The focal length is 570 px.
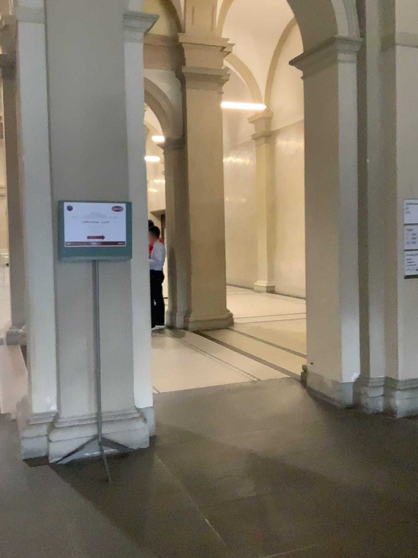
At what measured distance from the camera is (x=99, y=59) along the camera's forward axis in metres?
3.98

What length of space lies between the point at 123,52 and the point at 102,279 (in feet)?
5.52

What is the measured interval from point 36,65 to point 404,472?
3746mm

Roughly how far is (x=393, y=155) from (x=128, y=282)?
2.47 metres

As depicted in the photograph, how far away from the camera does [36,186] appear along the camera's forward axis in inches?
162

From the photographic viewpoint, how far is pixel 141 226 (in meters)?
4.24

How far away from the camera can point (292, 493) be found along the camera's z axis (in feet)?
11.2

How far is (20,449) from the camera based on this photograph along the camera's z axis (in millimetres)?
4066

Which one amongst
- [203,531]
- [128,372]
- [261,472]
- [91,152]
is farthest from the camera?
[128,372]

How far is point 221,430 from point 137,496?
1187 mm

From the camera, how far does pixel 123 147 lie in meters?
4.13

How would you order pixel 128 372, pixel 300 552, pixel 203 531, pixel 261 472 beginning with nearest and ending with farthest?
pixel 300 552
pixel 203 531
pixel 261 472
pixel 128 372

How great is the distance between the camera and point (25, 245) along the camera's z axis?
422 centimetres

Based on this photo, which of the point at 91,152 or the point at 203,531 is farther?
the point at 91,152

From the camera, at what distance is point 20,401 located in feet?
15.8

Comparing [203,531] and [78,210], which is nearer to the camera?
[203,531]

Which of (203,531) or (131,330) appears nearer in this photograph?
(203,531)

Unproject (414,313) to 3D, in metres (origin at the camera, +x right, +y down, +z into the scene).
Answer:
(1.77, 0.30, 4.93)

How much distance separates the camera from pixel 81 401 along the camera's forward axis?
412 centimetres

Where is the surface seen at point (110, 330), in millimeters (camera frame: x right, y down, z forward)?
(-726, 374, 4171)

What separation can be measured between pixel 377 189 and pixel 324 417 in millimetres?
1970

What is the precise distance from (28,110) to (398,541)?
3.58 metres

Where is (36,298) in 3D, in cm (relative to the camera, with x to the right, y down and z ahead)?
(-128, 14, 420)
